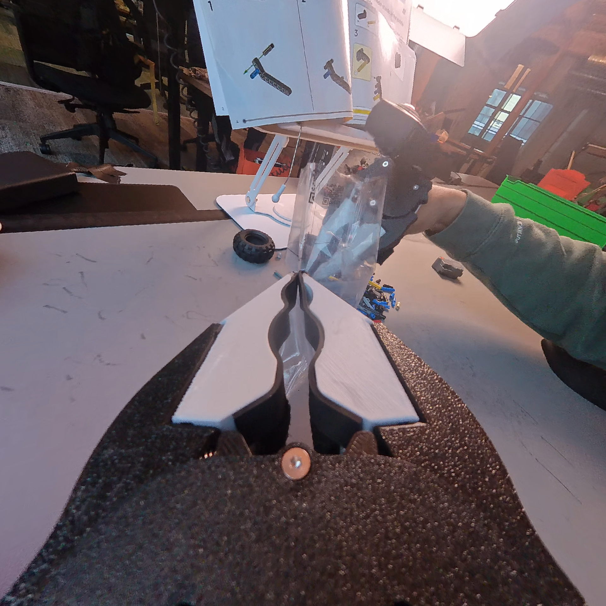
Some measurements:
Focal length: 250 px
Question: Determine whether point <106, 255> is located at a distance greater than 20 cm from the camera.
Answer: yes

Question: From the camera's point of view, which is nearer: point <421, 165> or point <80, 12>?
Answer: point <421, 165>

Question: Give the depth of point <296, 369> relative to the camera.
Answer: around 24.0 cm

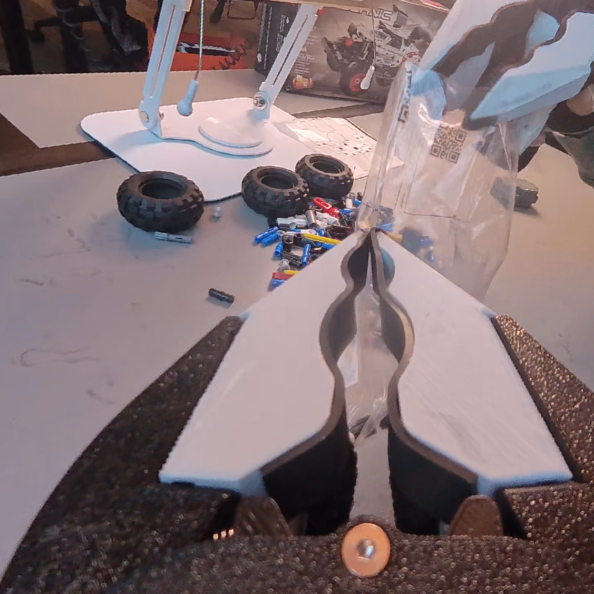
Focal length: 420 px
Question: Determine whether point <21, 371> is located at a distance greater than 10 cm from the camera.
Answer: yes

Question: From the camera's point of view, which is nearer: the grey worktop seen at <9, 323> or point <378, 315>?
Answer: point <378, 315>

Question: Give the depth of point <537, 393> relative to the camera.
Answer: around 7.2 cm

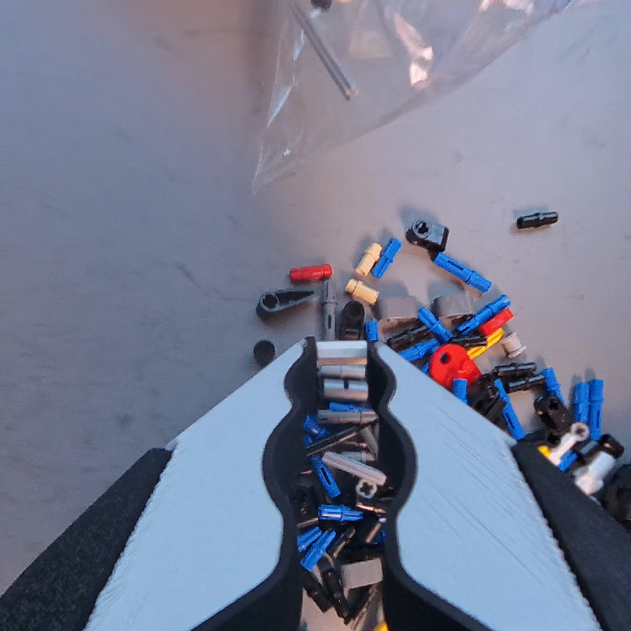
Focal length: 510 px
Question: Determine whether point <548, 228> is located at a distance greater than 37 cm from the camera.
Answer: no

Question: From the camera's point of view, which is nearer: point <488, 512> or point <584, 256>?
Answer: point <488, 512>

Question: Give the depth of point <327, 462> relative to the camera.
Answer: around 16.8 cm

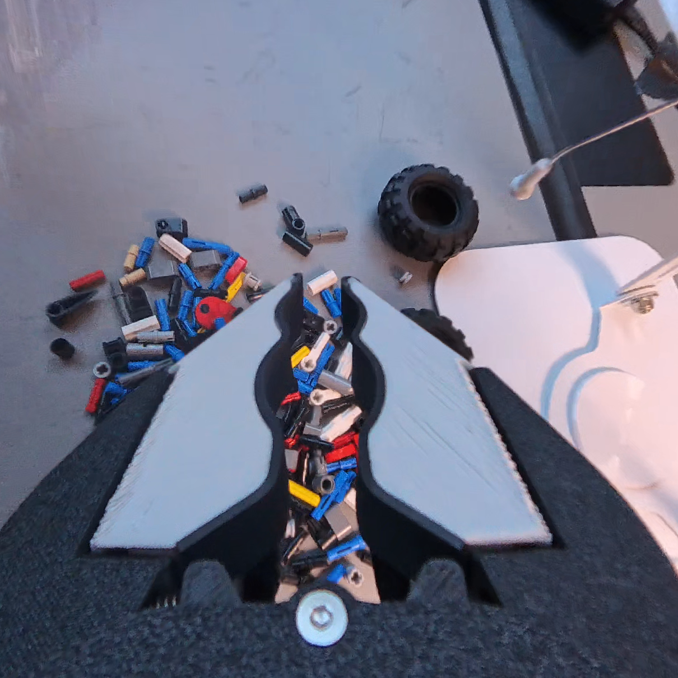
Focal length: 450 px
Question: Determine whether the table seen at <254, 81> is located at a distance greater than 20 cm from the camera.
Answer: yes

Question: From the camera's point of view, which is nearer: point <83, 154> or point <451, 81>?
Answer: point <83, 154>

Question: Give the depth of point <90, 117> relative to the camera.
Answer: around 23.5 cm

